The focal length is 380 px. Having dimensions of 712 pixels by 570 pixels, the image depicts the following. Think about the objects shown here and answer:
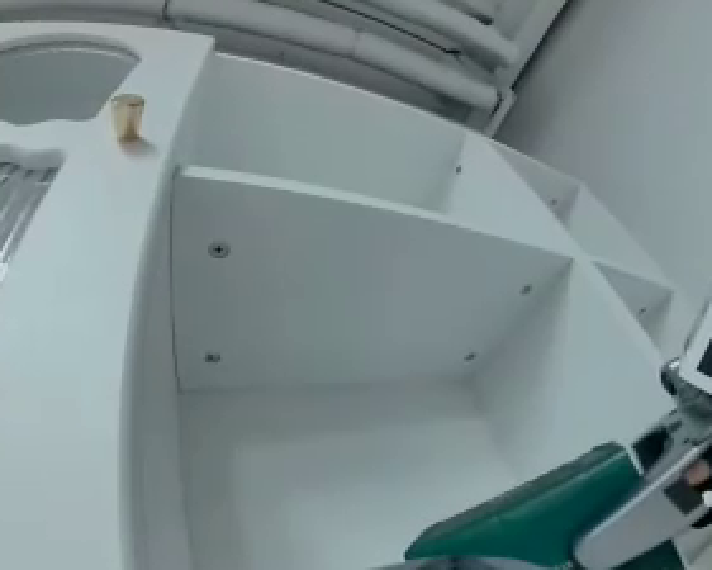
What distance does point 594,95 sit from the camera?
1078 mm

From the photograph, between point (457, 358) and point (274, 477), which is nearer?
point (274, 477)

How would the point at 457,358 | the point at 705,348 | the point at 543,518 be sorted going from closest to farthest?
the point at 705,348, the point at 543,518, the point at 457,358

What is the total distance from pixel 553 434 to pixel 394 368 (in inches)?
8.39

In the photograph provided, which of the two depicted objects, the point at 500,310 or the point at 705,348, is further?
the point at 500,310

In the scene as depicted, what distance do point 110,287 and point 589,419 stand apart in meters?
0.42

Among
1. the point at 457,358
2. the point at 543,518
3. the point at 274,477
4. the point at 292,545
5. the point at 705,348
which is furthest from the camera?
the point at 457,358

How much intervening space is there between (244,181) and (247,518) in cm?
28.3

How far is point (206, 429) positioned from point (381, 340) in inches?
8.06

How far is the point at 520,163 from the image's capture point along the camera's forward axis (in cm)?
66.9

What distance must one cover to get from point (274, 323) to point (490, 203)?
14.42 inches

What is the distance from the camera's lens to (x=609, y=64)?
103.0 centimetres

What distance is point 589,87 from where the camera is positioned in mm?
1098

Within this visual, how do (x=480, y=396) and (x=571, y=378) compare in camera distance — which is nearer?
(x=571, y=378)

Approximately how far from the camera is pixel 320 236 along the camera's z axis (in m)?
0.31

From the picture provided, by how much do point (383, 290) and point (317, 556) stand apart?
26.0 cm

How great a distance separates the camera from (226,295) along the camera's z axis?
12.82 inches

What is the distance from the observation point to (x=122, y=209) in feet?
0.60

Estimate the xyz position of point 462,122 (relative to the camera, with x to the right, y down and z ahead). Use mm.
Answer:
(349, -583, 1310)

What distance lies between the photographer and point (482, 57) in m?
1.15

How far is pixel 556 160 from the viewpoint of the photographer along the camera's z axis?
1.20m

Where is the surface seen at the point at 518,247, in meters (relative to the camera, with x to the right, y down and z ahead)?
(0.161, -0.043, 0.368)

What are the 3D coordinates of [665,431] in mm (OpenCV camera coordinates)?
(210, 94, 193)
